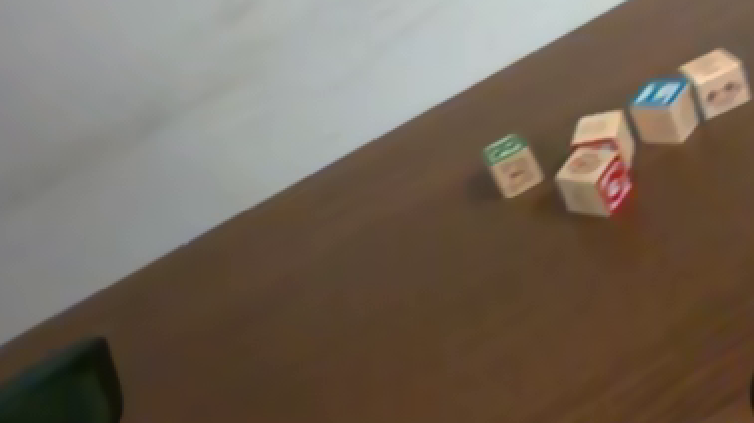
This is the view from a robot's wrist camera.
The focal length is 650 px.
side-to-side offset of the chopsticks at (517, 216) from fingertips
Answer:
I don't see any chopsticks in this image.
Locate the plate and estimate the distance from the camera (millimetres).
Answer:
I can't tell, because I don't see any plate.
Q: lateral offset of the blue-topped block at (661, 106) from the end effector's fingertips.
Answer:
Should be 139 millimeters to the right.
